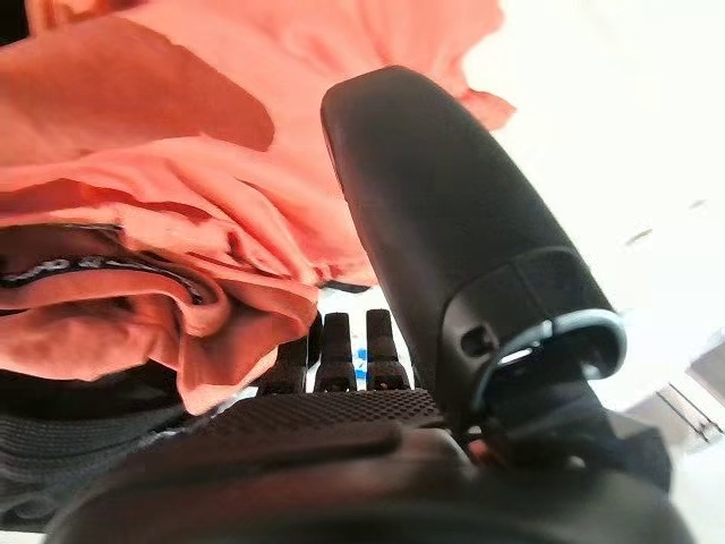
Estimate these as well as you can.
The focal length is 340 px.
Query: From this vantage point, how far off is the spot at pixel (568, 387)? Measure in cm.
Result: 5 centimetres
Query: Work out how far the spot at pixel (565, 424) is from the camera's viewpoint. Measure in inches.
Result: 2 inches
